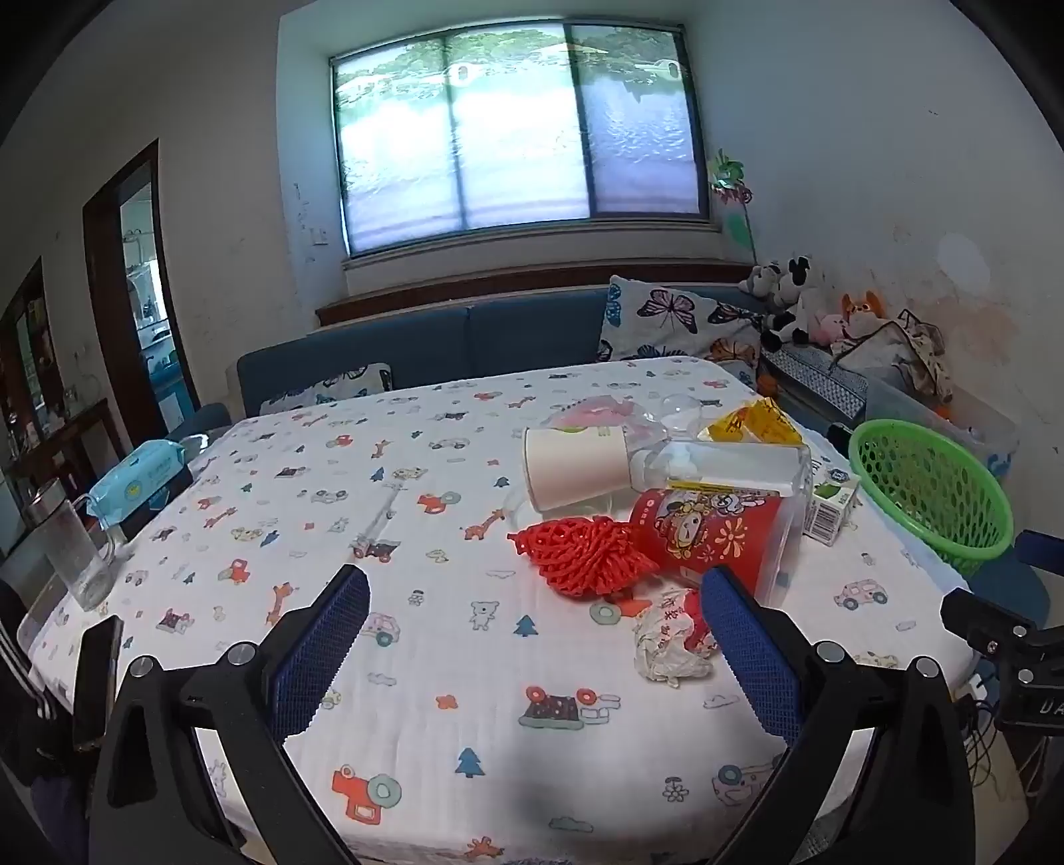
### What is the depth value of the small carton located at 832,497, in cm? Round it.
Roughly 26cm

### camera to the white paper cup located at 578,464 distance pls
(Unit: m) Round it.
Roughly 0.32m

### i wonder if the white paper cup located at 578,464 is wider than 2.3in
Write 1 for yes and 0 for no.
1

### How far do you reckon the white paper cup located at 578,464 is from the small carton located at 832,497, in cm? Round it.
Roughly 22cm

